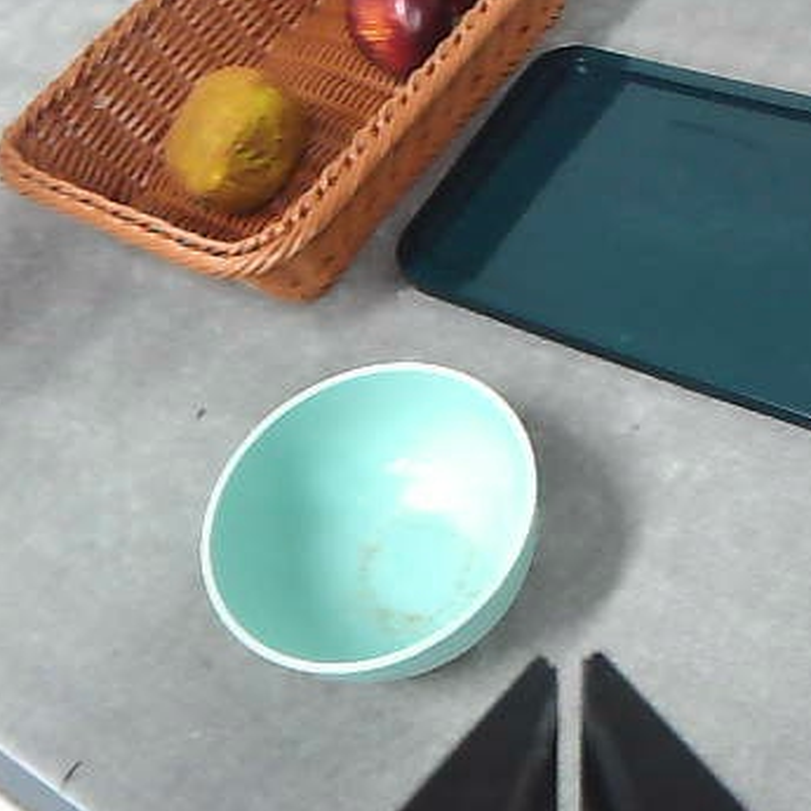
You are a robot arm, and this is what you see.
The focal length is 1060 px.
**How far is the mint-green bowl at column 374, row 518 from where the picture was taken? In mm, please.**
It's about 422mm away.

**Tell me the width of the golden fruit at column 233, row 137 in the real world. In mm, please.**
Best guess: 56mm.

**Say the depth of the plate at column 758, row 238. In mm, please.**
456mm from the camera.

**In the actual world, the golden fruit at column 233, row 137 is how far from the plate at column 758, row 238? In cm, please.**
The distance is about 24.0cm.

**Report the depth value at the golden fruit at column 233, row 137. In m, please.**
0.481m from the camera.

